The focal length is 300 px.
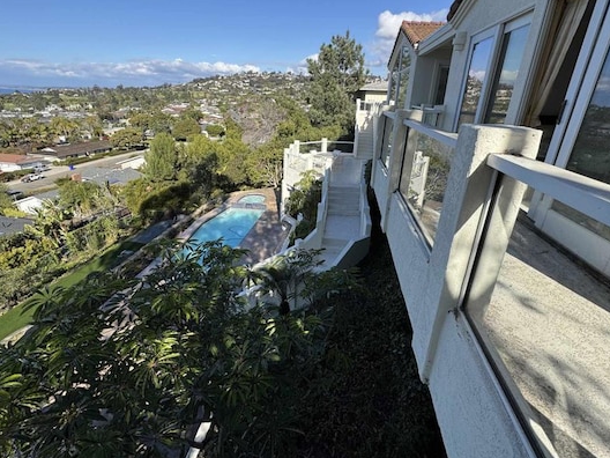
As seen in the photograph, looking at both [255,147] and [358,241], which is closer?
[358,241]

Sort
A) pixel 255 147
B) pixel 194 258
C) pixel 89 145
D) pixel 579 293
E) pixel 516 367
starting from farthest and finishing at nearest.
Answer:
pixel 89 145 → pixel 255 147 → pixel 194 258 → pixel 579 293 → pixel 516 367

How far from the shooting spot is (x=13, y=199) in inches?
1318

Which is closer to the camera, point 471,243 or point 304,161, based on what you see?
point 471,243

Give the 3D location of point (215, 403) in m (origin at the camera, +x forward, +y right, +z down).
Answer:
(3.25, -0.93, 1.79)

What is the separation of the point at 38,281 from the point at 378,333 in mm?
19258

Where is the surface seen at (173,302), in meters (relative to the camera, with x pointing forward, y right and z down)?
(3.29, -1.41, 0.78)

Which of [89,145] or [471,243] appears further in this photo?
[89,145]

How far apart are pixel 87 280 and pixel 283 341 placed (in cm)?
242

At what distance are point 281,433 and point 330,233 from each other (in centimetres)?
874

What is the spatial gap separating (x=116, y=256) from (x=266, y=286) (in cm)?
1762

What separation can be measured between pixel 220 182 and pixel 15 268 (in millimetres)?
14684

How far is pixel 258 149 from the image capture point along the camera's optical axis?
26045 mm

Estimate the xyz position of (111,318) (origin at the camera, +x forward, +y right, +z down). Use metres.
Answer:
(3.36, -2.11, 0.96)

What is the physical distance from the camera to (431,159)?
3040mm

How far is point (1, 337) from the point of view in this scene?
43.8ft

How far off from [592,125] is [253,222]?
61.0ft

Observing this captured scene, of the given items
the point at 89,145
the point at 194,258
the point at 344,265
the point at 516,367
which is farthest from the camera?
the point at 89,145

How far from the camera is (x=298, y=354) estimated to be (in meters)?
4.35

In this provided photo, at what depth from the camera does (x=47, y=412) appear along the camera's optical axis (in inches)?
101

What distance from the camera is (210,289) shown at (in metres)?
4.13

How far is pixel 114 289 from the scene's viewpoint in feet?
11.2

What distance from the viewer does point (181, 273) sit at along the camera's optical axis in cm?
417
